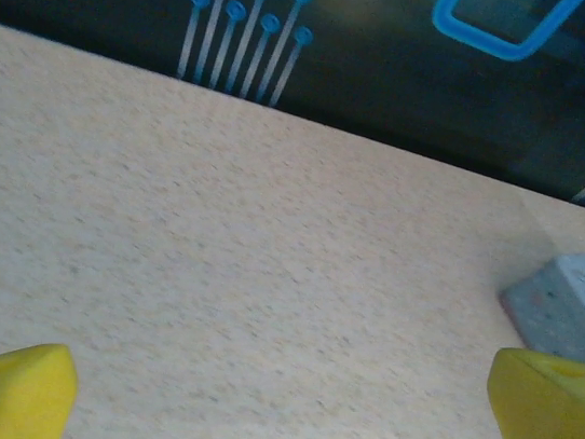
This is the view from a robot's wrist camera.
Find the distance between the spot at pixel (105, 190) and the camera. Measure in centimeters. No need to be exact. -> 33
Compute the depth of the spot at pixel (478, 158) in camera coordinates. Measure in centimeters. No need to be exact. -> 59
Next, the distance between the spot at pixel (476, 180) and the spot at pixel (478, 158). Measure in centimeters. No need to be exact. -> 4
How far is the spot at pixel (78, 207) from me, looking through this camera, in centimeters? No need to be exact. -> 31
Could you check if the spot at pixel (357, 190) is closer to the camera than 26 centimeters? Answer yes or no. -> No
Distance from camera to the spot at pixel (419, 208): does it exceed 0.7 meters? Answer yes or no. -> No
